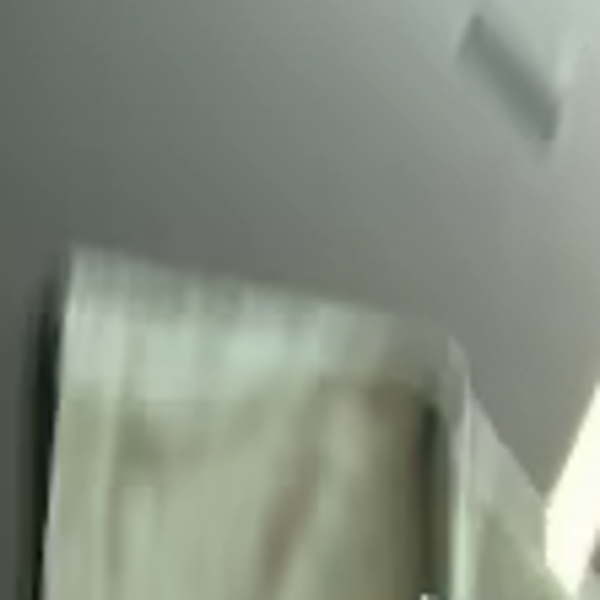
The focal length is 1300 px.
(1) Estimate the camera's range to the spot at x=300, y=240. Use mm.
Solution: About 474 millimeters from the camera.
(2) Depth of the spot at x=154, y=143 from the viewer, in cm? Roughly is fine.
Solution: It's roughly 44 centimeters from the lens.
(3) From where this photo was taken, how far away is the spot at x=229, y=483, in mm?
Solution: Looks like 427 millimeters.
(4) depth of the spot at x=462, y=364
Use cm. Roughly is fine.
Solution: 51 centimeters or so.
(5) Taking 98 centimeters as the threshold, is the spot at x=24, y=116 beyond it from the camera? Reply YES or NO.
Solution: NO.
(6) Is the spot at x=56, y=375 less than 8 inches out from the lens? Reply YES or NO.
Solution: NO.
